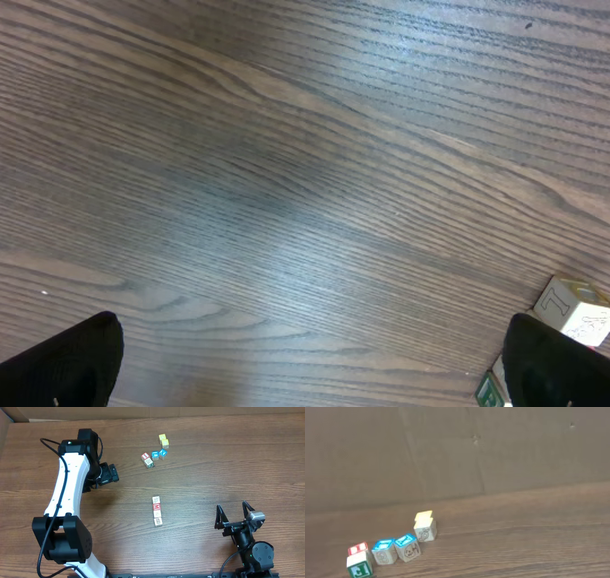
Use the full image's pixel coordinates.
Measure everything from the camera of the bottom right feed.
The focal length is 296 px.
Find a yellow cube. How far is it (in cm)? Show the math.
Pixel: (424, 519)
Edges: (413, 529), (435, 524)
Apparent span = √((435 − 413)² + (529 − 524)²) = 23 px
Physical span ≈ 3.9 cm
Distance from the camera = focal length × physical span ÷ apparent span = 296 × 3.9 ÷ 23 = 50.2 cm
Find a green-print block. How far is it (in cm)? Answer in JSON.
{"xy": [359, 569], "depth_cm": 45.1}
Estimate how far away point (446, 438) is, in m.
0.619
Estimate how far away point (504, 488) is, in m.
0.644
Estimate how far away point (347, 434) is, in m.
0.668
